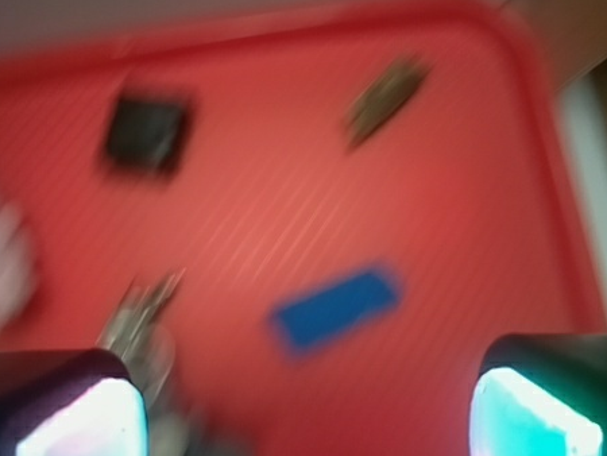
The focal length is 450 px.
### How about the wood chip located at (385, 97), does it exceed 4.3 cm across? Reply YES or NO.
NO

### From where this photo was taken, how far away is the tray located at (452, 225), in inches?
10 in

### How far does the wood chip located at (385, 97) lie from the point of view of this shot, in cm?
27 cm

